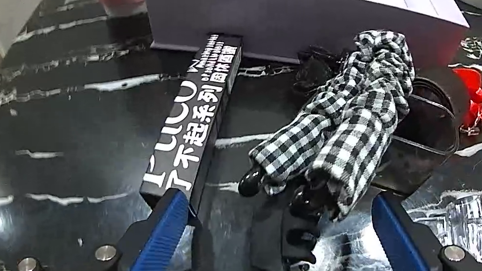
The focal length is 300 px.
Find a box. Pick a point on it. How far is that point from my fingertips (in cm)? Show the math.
Where the fingertips would meet: at (276, 190), depth ≈ 13.1 cm
Box: at (180, 161), depth ≈ 13.1 cm
Forward = object depth - fingertip depth = 13.1 - 13.1 = 0.0 cm
Right of the fingertips ≈ -4.4 cm
Down from the fingertips ≈ -1.3 cm
Straight-line distance = √(forward² + right² + down²) = √(0.0² + (-4.4)² + (-1.3)²) = 4.6 cm
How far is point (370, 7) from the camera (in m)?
0.166
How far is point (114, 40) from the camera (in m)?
0.214
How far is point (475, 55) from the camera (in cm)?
24.1
